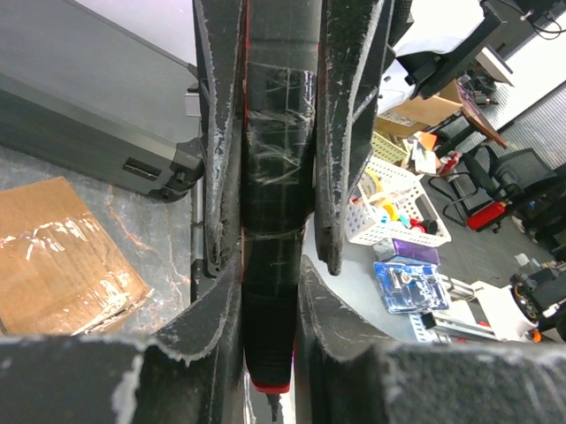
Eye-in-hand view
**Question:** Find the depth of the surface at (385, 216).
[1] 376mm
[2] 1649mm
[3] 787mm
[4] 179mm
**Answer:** [3] 787mm

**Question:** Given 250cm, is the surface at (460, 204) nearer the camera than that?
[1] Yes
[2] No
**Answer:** [2] No

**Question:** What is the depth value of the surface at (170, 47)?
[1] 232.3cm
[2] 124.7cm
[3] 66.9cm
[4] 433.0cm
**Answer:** [3] 66.9cm

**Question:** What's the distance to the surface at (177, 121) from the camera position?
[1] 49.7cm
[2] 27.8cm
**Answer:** [1] 49.7cm

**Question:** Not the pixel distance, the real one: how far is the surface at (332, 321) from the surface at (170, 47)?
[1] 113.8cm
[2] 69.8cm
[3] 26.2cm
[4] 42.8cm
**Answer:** [2] 69.8cm

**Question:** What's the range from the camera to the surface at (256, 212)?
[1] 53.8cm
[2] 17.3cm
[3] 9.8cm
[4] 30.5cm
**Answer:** [3] 9.8cm

